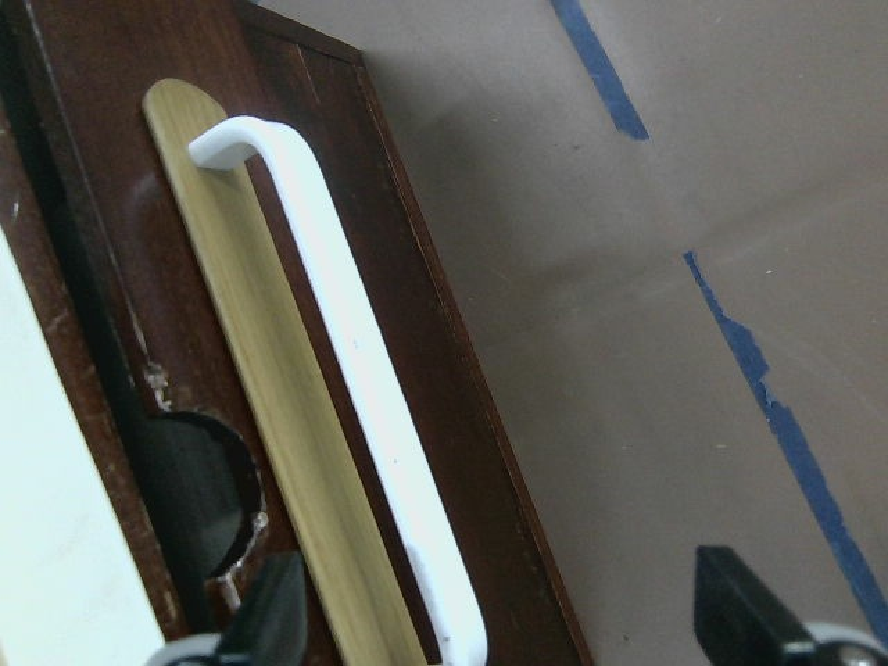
fingertip plane to the white bar handle: 0.8 inches
alignment offset from the tool axis to the white bar handle: 2.6 inches to the left, 4.3 inches up
